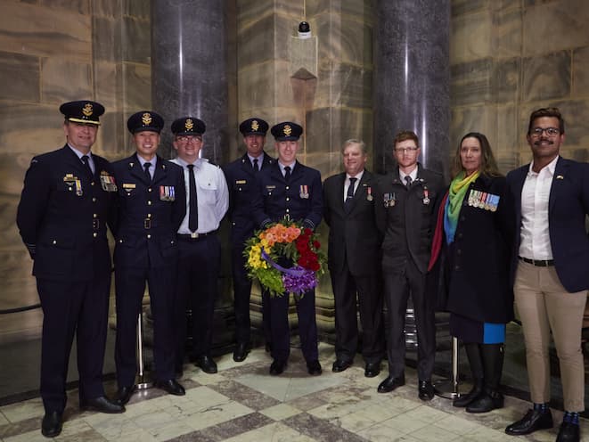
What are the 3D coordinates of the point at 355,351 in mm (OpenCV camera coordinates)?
(549, 1182, 5187)

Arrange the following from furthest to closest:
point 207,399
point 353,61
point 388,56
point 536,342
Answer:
point 353,61, point 388,56, point 207,399, point 536,342

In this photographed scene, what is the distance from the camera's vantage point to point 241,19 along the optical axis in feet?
22.4

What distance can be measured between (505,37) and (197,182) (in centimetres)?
392

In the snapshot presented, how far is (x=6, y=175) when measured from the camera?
5.99 meters

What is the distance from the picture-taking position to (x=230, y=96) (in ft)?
23.0

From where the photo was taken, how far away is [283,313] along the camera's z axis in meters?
4.95

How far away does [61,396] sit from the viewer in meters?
3.96

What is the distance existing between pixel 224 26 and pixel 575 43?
3.63 m

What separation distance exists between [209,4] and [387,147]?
223cm

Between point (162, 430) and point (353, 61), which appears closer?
point (162, 430)

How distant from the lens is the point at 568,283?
3363mm

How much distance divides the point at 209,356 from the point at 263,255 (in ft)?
3.90

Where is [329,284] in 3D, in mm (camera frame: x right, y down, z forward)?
(397, 726, 6533)

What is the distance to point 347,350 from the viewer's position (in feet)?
16.9

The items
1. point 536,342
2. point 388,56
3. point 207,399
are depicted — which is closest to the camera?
point 536,342

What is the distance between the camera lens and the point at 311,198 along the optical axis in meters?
5.14

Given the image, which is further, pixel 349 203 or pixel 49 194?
pixel 349 203

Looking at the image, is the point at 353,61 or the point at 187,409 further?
the point at 353,61

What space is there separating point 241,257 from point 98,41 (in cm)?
316

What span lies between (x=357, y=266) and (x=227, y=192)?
137 centimetres

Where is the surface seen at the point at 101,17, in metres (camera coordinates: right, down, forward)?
(-2.15, -2.27, 6.49)

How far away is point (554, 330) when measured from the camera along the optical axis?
3543mm
